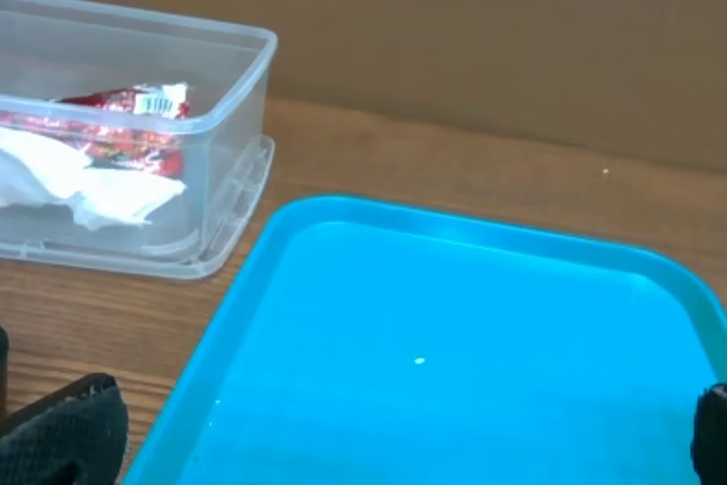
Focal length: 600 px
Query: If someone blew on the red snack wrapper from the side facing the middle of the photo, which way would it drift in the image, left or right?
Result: left
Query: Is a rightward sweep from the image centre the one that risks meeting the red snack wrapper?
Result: no
